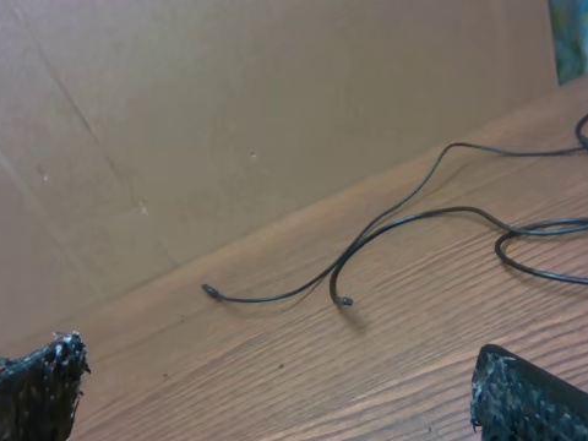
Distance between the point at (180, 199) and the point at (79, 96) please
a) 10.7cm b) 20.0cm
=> b)
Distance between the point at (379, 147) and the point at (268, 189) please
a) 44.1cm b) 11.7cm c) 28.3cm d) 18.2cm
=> d)
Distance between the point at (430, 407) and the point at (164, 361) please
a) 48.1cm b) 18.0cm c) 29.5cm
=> c)
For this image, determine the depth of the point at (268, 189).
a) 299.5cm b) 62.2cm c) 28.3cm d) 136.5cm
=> b)
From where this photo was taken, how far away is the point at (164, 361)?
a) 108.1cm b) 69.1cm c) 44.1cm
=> c)
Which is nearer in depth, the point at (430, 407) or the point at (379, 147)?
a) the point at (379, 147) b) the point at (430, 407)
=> b)
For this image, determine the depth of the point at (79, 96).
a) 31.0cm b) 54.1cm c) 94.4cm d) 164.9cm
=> b)
